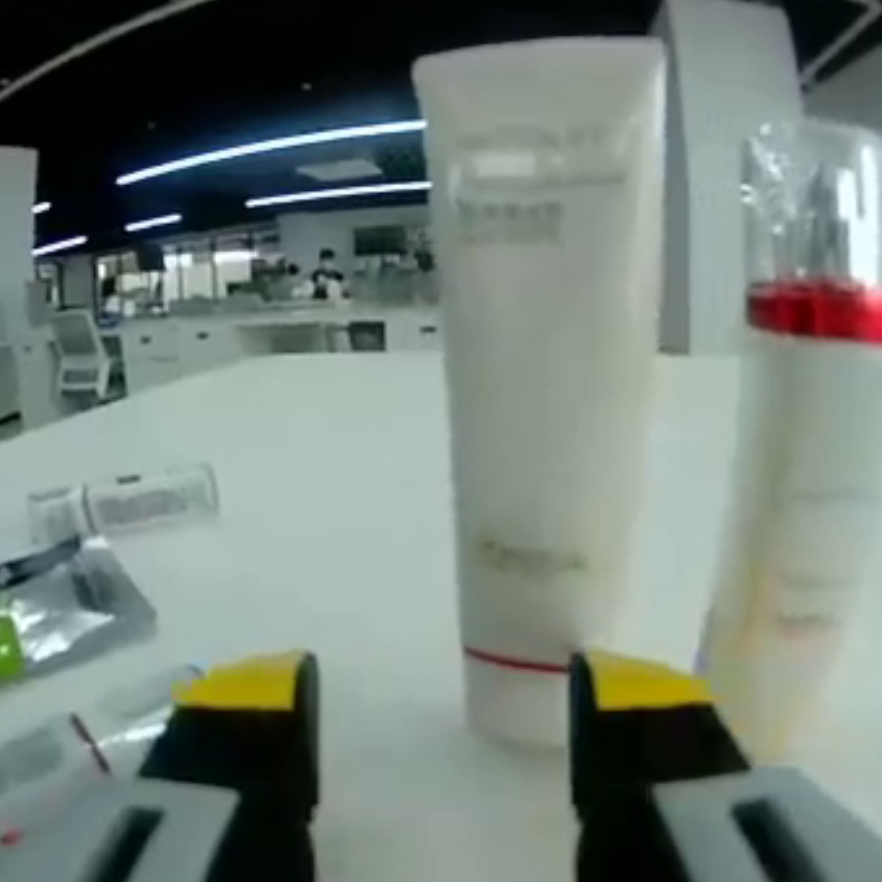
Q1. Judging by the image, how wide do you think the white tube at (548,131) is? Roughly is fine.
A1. About 5 centimeters.

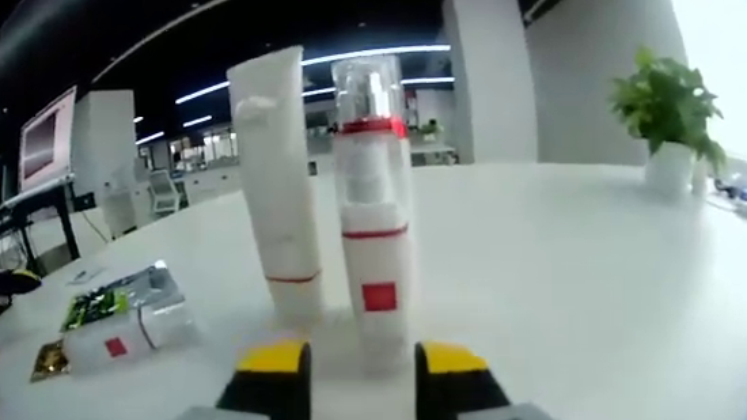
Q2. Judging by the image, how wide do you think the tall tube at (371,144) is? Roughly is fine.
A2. About 3 centimeters.

